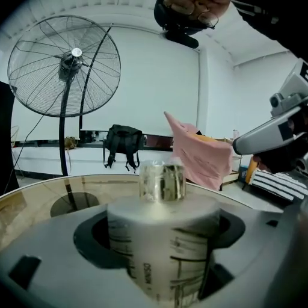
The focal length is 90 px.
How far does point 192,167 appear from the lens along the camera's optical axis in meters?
0.756

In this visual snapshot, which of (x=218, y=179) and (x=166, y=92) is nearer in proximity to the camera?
(x=218, y=179)

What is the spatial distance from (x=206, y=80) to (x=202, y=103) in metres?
0.457

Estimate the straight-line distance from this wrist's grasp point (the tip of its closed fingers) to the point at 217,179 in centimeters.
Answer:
76.0

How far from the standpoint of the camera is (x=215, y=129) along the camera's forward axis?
131.0 centimetres

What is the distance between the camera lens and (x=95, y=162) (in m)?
0.945

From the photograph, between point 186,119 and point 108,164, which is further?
point 186,119

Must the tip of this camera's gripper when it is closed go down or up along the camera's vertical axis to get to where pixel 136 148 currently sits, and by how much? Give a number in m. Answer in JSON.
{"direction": "up", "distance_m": 0.113}

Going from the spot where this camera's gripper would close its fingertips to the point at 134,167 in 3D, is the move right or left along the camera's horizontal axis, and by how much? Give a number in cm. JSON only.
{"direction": "left", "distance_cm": 25.2}

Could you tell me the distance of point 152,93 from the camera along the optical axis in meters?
1.169

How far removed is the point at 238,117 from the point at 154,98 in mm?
1893

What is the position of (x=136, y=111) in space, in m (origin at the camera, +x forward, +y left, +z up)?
(1.171, 0.249, 0.586)

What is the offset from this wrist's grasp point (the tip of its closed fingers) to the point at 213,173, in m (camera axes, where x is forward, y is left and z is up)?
(0.536, -0.464, -0.104)

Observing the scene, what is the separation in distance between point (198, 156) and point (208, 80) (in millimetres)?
1464

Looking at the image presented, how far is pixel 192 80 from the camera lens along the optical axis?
4.141ft

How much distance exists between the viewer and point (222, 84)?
1203 mm

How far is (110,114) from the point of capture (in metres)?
1.096

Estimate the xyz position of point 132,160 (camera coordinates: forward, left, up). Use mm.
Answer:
(1034, 245, -79)

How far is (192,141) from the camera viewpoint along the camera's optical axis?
2.231 feet

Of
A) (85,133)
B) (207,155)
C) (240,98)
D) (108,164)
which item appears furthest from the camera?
(240,98)

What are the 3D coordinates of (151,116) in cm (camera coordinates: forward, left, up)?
(123.8, 3.6, 53.5)

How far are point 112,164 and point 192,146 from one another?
0.862 m

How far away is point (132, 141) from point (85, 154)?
1.865 ft

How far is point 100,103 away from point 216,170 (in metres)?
0.989

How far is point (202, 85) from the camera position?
1250 mm

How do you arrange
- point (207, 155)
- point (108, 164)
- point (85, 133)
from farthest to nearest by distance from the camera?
point (85, 133) > point (108, 164) > point (207, 155)
